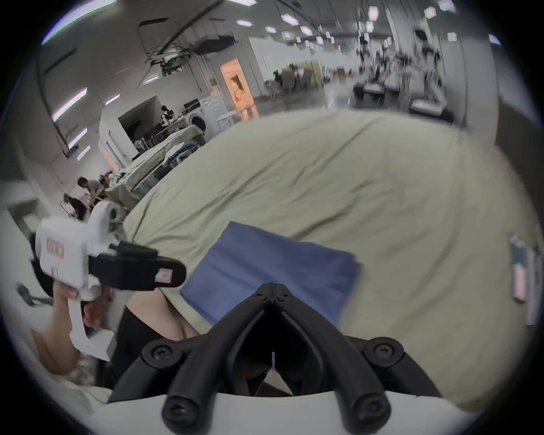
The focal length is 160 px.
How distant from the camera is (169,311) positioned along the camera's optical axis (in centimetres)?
24.9

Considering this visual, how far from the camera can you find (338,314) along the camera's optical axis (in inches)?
6.69

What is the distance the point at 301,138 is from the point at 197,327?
0.64 metres

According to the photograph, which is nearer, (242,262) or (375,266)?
(375,266)

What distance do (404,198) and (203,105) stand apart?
9.415 ft

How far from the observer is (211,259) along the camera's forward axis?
285 millimetres

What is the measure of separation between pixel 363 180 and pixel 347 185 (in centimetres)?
4.3

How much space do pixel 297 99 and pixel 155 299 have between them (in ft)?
18.50

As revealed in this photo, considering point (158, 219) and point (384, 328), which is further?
point (158, 219)

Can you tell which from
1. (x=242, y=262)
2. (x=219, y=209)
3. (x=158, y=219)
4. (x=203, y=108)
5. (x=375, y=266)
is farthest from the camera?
(x=203, y=108)

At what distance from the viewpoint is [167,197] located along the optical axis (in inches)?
22.74

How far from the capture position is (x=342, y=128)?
1.795 feet

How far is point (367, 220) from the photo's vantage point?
9.85 inches

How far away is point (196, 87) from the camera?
544.3cm

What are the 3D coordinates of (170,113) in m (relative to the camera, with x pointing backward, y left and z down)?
(-4.160, 3.575, -3.687)

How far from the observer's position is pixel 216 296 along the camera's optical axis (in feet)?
0.71

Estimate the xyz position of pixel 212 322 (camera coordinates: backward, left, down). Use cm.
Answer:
(-20.1, 8.9, 15.9)

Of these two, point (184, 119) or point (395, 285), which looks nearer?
point (395, 285)

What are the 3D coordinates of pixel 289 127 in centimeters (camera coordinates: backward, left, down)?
(-70.3, -8.7, -43.8)

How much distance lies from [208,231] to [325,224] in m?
0.25

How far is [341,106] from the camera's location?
2.63m

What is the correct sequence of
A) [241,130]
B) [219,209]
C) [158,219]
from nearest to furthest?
[219,209]
[158,219]
[241,130]

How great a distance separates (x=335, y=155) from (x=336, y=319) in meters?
0.41
